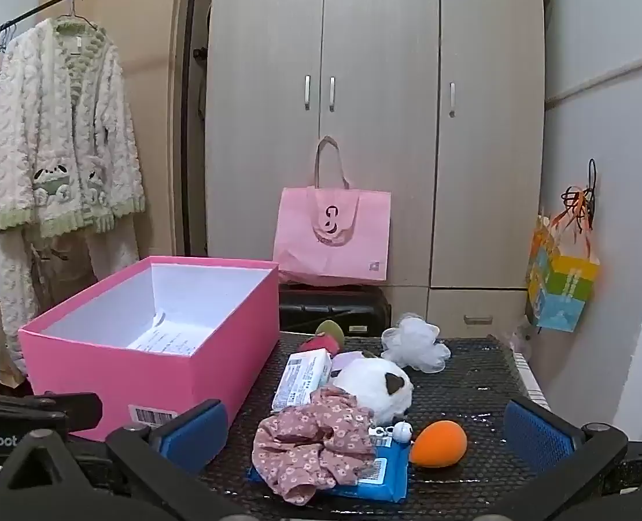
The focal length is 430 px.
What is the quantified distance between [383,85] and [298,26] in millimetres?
317

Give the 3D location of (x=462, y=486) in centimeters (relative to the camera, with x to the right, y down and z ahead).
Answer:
(11.6, 18.8, 31.1)

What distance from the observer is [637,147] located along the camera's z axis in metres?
0.69

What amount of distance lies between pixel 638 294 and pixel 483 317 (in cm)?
69.5

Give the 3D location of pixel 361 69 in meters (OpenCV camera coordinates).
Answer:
(0.108, -0.569, 1.187)

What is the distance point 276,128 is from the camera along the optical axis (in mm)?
1245

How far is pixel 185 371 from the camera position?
1.065 feet

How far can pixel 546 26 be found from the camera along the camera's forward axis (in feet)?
3.84

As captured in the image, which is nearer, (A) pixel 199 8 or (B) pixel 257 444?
(B) pixel 257 444

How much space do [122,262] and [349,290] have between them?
0.81m

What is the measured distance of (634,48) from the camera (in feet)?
2.16

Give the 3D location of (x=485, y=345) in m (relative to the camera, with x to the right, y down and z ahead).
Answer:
(0.226, 0.115, 0.558)

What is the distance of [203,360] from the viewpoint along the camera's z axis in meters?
0.35

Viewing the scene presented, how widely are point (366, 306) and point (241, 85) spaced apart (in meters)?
0.76

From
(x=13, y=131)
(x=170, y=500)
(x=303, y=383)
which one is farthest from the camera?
(x=13, y=131)

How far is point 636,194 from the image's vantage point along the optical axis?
27.50 inches

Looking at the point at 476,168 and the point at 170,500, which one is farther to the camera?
the point at 476,168

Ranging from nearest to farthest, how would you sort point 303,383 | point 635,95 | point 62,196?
point 303,383
point 635,95
point 62,196

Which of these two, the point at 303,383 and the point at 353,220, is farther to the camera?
the point at 353,220

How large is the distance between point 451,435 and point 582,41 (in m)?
1.15

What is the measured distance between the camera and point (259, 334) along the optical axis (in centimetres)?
52.3

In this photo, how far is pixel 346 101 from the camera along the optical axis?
1214 mm

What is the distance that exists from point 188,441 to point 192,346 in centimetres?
49.7
